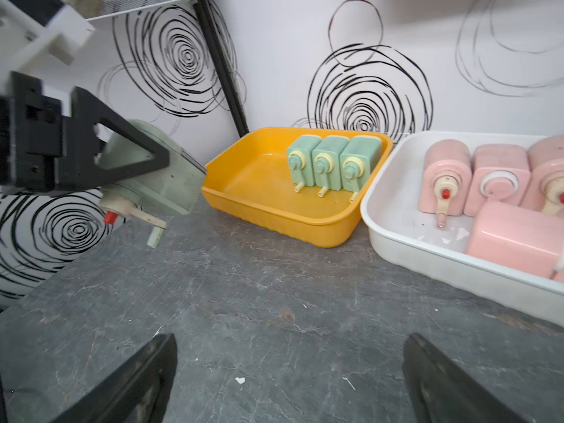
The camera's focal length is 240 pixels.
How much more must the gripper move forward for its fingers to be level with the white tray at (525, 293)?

9.8 centimetres

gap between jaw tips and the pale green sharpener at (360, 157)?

33.8 centimetres

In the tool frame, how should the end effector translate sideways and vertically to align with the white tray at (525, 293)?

right by 21.2 centimetres, then down by 6.9 centimetres

